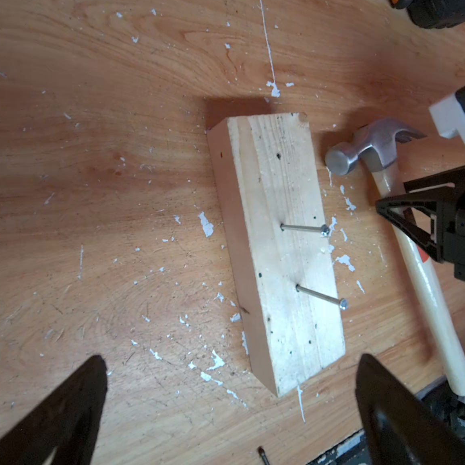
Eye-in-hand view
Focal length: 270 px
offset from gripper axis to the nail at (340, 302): 7.8 cm right, then 5.2 cm down
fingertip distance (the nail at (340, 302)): 12.6 cm
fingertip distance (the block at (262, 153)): 14.8 cm
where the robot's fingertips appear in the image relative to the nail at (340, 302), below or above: below
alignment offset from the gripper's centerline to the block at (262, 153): 2.4 cm right, then 3.4 cm up
